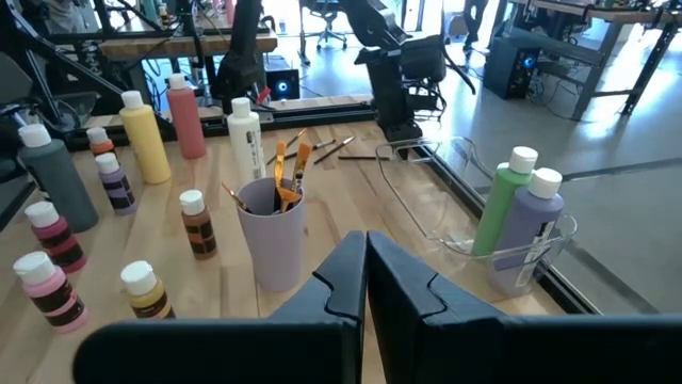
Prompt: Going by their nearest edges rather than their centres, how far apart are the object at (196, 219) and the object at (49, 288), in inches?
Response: 5 inches

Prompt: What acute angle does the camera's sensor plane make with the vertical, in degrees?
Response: 36 degrees

